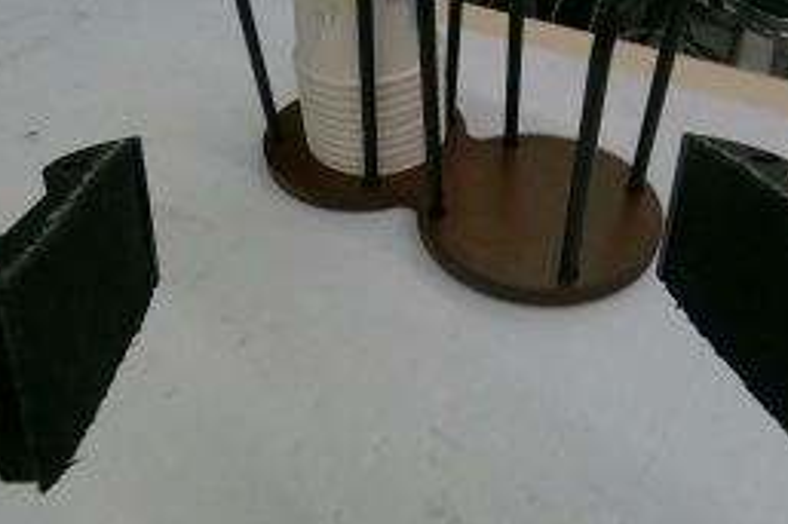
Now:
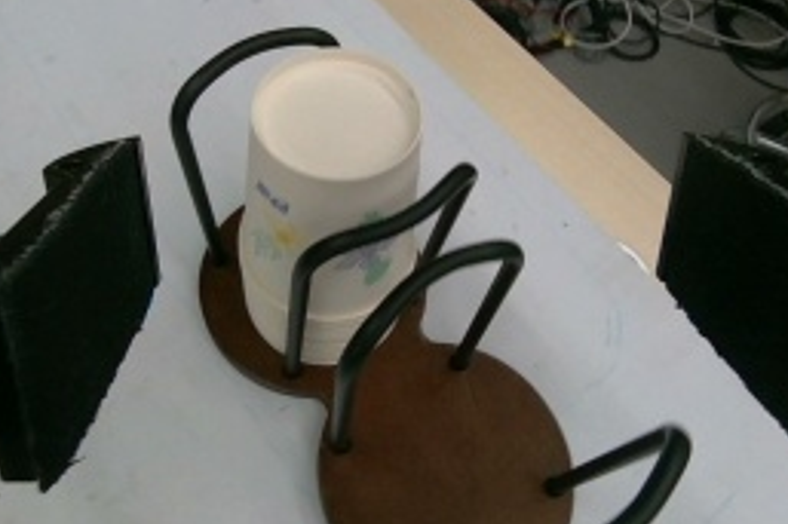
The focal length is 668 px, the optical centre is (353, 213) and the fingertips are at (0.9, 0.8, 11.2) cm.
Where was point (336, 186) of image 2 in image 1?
out of view
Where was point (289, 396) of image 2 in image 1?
[377, 211]
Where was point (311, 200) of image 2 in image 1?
out of view
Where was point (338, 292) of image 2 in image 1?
[396, 46]
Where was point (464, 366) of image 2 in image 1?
[516, 144]
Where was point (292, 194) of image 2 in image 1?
out of view
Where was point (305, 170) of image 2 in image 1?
out of view
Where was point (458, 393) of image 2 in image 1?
[522, 160]
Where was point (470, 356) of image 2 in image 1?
[517, 136]
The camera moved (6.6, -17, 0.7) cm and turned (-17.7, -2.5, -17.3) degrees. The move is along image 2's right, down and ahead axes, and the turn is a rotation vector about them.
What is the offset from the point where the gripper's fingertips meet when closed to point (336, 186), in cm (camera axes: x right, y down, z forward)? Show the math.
In image 1: out of view, so can't triangulate
Depth: about 19.0 cm
Right of the camera = (x - centre x) * depth / focal length = (336 - 353) * 19.0 / 668 = -0.5 cm
Down from the camera = (y - centre y) * depth / focal length = (186 - 213) * 19.0 / 668 = -0.8 cm
From the fingertips = (right, down, depth) - fingertips = (-0.5, -0.8, 19.0) - (0.9, 0.8, 11.2) = (-1.4, -1.6, 7.8) cm
Is that point where the fingertips would close? no
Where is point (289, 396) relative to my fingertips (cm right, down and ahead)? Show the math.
In image 1: (377, 211)
Lens distortion: small
With the camera's turn undone = (377, 211) rotated by (17.7, 2.5, 17.3) degrees = (440, 13)
Parallax in y = 13 - 396 = -383 px
Pixels from centre = 13 - 213 = -200 px
Depth = (focal length * move down - pixels from centre * move ahead) / parallax = (668 * (-17) - (-200) * 0.7) / (-383) = (-11356 - (-140)) / (-383) = -11216 / (-383) = 29.3 cm
Right of the camera = (x - centre x) * depth / focal length = (289 - 353) * 29.3 / 668 = -2.8 cm
Down from the camera = (y - centre y) * depth / focal length = (396 - 213) * 29.3 / 668 = 8.0 cm
From the fingertips = (right, down, depth) - fingertips = (-2.8, 8.0, 29.3) - (0.9, 0.8, 11.2) = (-3.7, 7.2, 18.1) cm
Is that point where the fingertips would close? no
